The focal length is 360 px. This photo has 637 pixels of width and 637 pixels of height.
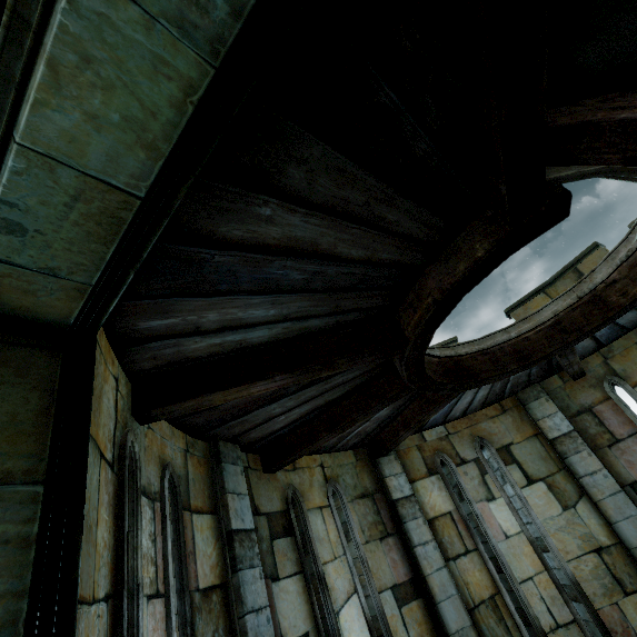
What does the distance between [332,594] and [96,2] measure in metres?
6.16

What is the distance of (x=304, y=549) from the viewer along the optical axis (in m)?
5.19

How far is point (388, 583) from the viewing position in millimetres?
5594

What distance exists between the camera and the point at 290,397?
4244mm

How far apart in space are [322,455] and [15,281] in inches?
230

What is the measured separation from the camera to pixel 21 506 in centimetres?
118

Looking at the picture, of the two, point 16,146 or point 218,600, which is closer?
point 16,146

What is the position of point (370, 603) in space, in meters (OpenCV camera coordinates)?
(0.75, 4.08, 5.32)

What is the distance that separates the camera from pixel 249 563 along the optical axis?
3941 millimetres

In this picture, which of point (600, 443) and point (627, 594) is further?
point (600, 443)

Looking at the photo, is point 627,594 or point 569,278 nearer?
point 627,594

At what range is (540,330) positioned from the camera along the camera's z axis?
5.34m

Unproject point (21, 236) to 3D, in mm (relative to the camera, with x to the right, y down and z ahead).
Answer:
(-1052, -293, 1232)

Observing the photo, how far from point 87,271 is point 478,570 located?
7394 millimetres

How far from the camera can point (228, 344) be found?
304cm

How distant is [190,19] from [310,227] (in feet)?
4.77

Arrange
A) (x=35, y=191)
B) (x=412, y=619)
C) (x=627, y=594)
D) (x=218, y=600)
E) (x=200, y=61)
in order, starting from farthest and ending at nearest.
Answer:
1. (x=627, y=594)
2. (x=412, y=619)
3. (x=218, y=600)
4. (x=35, y=191)
5. (x=200, y=61)

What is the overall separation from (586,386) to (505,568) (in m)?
3.68

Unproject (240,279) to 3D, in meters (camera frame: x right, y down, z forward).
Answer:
(-0.55, -0.28, 2.50)

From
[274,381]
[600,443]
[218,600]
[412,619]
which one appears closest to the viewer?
[274,381]

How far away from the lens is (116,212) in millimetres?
1277

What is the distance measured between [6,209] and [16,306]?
48cm

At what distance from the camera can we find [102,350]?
237 cm
